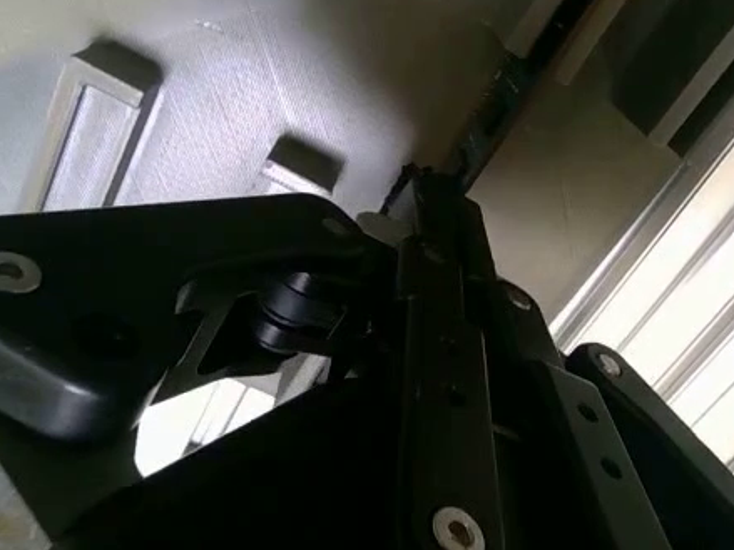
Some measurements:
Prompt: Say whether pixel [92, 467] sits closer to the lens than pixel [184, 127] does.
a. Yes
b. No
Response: a. Yes

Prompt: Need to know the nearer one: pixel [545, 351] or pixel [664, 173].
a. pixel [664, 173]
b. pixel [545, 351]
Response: b. pixel [545, 351]

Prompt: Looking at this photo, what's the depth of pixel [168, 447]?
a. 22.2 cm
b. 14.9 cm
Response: a. 22.2 cm

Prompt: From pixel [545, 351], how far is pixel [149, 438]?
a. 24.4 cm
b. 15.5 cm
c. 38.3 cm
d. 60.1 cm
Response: b. 15.5 cm

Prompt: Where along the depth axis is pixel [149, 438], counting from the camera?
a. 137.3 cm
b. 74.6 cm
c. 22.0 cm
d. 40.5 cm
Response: c. 22.0 cm

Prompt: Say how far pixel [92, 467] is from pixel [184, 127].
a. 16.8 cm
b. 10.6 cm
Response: b. 10.6 cm

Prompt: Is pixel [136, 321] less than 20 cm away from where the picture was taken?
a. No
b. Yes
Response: b. Yes

